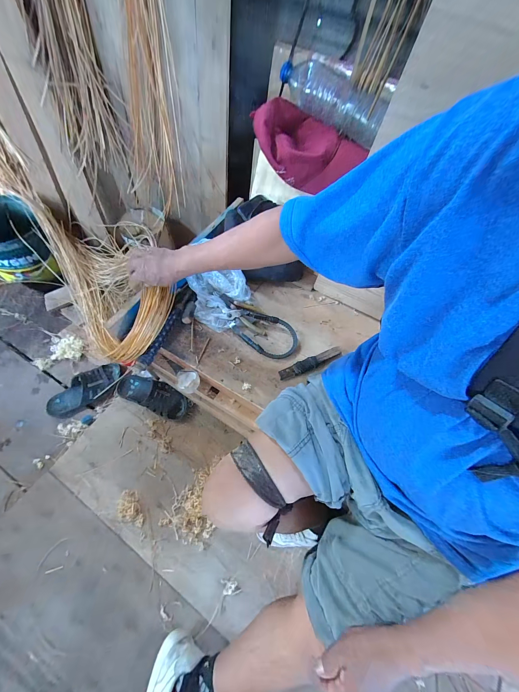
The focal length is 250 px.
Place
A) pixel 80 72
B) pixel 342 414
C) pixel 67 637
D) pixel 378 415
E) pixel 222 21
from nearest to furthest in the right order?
pixel 378 415, pixel 342 414, pixel 222 21, pixel 67 637, pixel 80 72

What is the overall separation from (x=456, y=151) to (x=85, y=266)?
1.21 metres

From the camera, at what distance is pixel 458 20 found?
1.179 ft

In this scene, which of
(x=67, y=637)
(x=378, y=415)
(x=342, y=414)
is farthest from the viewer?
(x=67, y=637)

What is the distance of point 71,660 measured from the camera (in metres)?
0.55

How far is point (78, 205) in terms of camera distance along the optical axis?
1008mm

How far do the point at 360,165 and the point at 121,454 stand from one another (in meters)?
0.88

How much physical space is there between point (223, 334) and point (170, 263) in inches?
8.83

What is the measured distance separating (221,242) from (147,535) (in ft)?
2.47

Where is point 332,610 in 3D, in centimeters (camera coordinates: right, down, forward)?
(11.3, 40.9, 38.2)

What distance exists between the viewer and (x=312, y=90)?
1.758 feet

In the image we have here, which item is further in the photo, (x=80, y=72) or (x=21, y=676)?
(x=80, y=72)

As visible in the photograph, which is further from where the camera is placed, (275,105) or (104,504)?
(104,504)

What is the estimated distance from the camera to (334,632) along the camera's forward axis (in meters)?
0.36

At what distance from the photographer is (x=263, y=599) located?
1.965ft

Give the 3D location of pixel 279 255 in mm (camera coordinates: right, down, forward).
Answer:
(30, -137, 375)

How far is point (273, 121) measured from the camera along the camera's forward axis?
1.820 feet

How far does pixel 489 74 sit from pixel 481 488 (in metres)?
0.61

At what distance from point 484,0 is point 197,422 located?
0.99m

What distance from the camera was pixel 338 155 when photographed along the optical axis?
1.850 ft

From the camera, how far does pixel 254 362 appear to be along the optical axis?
1.921ft

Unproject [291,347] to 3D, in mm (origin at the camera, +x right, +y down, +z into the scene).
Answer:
(79, 3, 612)

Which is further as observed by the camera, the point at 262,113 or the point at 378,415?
the point at 262,113
